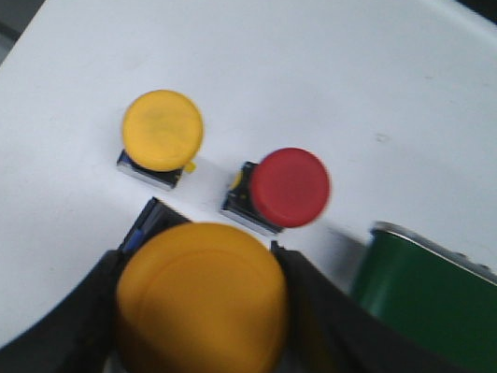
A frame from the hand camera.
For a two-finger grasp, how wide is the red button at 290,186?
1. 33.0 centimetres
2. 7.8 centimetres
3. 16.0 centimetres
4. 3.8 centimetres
4

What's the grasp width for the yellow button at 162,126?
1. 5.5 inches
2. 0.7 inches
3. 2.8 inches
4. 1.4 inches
4

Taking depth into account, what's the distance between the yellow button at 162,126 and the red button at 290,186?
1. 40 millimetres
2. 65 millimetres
2

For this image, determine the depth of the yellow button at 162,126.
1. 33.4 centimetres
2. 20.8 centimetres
2

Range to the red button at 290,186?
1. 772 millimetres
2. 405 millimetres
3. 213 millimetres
3

